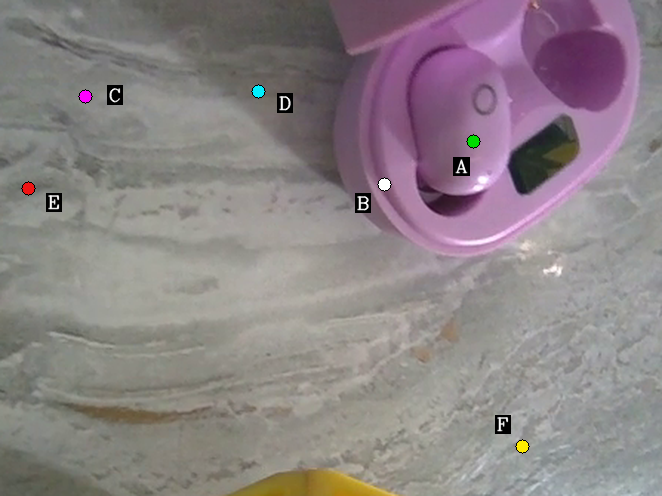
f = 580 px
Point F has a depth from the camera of 132 mm.
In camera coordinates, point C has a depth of 84 mm.
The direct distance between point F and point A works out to 79 mm.
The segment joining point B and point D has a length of 27 mm.
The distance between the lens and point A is 87 mm.
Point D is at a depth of 96 mm.
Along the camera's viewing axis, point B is 88 mm out.
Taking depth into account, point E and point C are 16 mm apart.
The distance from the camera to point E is 82 mm.
